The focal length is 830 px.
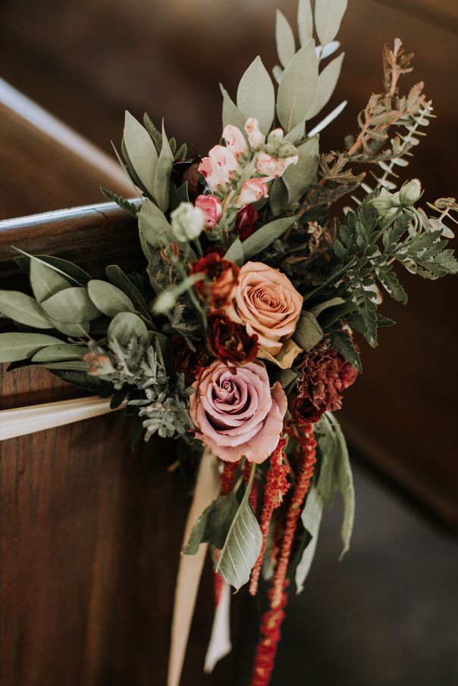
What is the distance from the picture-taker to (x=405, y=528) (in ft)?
7.79

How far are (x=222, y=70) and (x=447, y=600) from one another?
60.1 inches

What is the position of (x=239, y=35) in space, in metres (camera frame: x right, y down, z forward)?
(0.03, -0.82, 2.21)

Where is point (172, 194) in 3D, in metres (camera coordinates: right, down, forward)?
(-0.05, -0.14, 0.75)

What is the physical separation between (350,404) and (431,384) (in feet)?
0.67

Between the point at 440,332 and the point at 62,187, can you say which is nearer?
the point at 62,187

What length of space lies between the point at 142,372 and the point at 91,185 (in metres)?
0.59

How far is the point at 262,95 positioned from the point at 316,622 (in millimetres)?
1589

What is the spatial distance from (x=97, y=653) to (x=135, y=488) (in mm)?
248

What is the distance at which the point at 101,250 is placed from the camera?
0.79m

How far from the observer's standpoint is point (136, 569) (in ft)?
3.33

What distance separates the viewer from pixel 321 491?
34.6 inches

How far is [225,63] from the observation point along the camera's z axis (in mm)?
2235

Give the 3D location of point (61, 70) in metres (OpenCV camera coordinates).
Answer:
(-0.55, -0.89, 2.70)

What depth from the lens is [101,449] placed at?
89cm

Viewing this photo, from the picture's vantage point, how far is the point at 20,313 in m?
0.70

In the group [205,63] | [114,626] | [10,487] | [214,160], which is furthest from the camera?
[205,63]

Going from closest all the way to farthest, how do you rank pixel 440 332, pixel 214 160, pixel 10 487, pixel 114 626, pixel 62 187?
pixel 214 160 → pixel 10 487 → pixel 114 626 → pixel 62 187 → pixel 440 332

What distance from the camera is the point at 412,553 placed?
2290mm

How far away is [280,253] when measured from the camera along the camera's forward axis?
0.76 metres

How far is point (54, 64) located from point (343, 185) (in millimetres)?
2225

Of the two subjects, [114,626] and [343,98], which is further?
[343,98]

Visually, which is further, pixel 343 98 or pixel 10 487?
pixel 343 98
